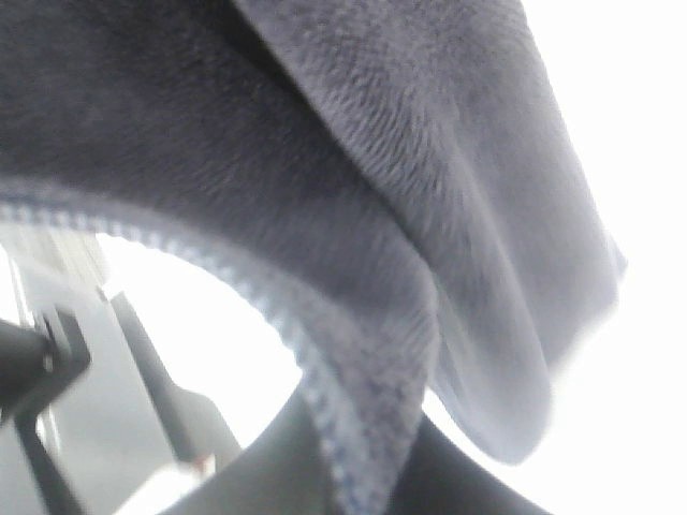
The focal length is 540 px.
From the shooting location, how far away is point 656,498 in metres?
0.30

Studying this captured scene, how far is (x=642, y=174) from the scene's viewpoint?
14.54 inches

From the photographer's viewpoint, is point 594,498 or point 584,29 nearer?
point 594,498

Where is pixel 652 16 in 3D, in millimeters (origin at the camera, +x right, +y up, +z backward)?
(235, 170, -413)

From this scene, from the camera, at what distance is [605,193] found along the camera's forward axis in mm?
374

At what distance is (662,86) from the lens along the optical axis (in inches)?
15.30

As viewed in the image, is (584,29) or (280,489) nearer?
(280,489)

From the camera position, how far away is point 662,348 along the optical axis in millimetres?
322

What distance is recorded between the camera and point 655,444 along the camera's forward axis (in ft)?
1.01

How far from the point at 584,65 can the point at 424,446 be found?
1.378 feet

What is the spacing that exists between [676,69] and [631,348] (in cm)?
20.8

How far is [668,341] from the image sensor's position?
0.32 m

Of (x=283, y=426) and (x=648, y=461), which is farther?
(x=648, y=461)

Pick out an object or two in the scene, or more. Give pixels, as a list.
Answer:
- towel [321, 161]

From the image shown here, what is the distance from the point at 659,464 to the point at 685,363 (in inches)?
2.33

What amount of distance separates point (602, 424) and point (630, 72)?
25.5 cm

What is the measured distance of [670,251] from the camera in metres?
0.34

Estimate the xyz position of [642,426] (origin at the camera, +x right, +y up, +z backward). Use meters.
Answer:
(0.172, -0.108, -0.312)
